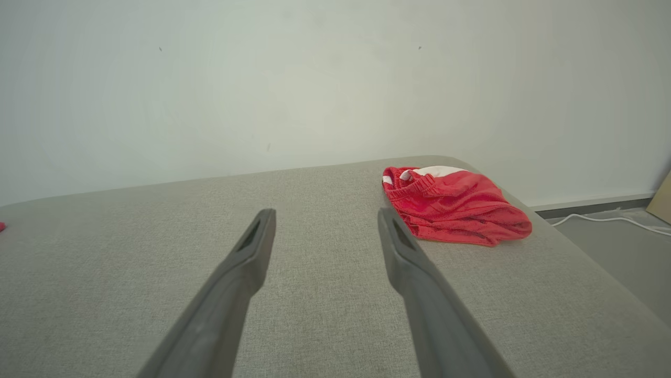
Tell me the distance between the smaller bunched garment at (453, 205) and point (337, 153).
A: 106 mm
B: 205 mm
C: 55 mm
D: 397 mm
D
How much distance separates the camera from the smaller bunched garment at (453, 205)?
A: 303 mm
B: 2686 mm
C: 1298 mm
D: 628 mm
A
Given 900 mm, is point (214, 166) nearer the camera than that?
A: Yes
B: No
A
Please report the distance between the lens and point (387, 186).
A: 640 mm
B: 370 mm
C: 1106 mm
B
